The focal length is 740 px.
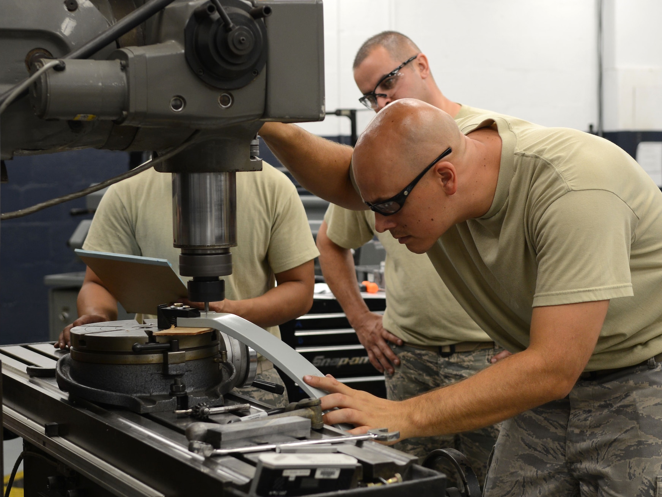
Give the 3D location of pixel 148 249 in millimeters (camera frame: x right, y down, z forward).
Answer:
(-466, 2, 1883)

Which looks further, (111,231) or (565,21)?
(565,21)

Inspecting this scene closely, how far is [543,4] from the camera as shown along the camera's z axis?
5.40 metres

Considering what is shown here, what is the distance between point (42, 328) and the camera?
4352 mm

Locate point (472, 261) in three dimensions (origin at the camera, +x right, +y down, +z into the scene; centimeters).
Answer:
(27, 3, 141)

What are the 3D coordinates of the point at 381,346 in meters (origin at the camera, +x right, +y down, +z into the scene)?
(0.15, 0.30, 2.27)

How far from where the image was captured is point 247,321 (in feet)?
3.62

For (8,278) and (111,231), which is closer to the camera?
(111,231)

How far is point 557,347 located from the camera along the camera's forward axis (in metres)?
1.12

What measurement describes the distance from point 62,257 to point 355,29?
2.38 metres

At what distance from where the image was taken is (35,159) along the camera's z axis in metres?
4.08

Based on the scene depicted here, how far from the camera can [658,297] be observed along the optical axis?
1.31 metres

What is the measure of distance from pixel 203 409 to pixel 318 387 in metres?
0.17

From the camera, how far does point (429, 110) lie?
1.23 m

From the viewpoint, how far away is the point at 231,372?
3.75 ft

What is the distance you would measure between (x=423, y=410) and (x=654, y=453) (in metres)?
0.50

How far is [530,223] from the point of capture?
1.24 meters

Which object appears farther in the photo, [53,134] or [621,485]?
[621,485]

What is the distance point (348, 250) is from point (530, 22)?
3.64 m

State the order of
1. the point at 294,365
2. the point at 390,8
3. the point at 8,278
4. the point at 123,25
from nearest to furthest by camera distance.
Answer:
the point at 123,25
the point at 294,365
the point at 8,278
the point at 390,8

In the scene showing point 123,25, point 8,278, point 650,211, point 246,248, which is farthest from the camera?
point 8,278

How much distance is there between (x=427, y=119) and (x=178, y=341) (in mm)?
537

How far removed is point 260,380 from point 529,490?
69 cm
